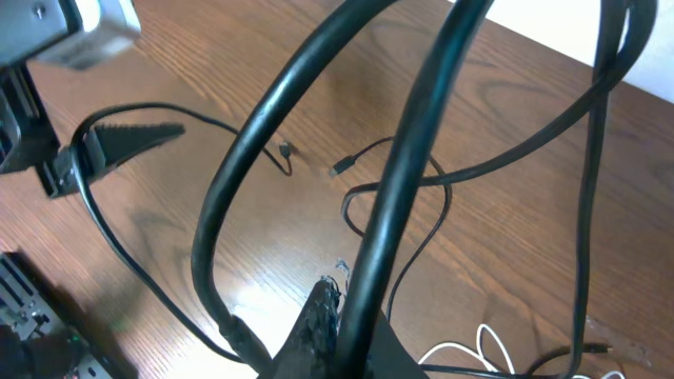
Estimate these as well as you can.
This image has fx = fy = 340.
Measure point (495, 46) to point (236, 296), straight line. Report lengths in centimetres. Roughly is fine.
=> It comes to 53 cm.
How much distance separates the camera from point (170, 110) in centimetres? Roughly is fine.
=> I'd say 57 cm.
Work out how far point (495, 46) is from the camera's viewpoint. Report lengths in centimetres. Roughly is fine.
=> I'd say 51 cm.
Is point (602, 205) less than 20 cm out from the lens?
=> no
What's the camera's distance to point (179, 176) in centimetres? Roughly is fine.
=> 54 cm from the camera.
Depth comparison between point (325, 304) and point (284, 179): which is farther?
=> That would be point (284, 179).
What's the length of the vector from point (179, 176) to point (170, 110) in centimetres? Roughly is fine.
=> About 12 cm apart.
From the camera's point of view, is point (236, 296) more than 70 cm away?
=> no
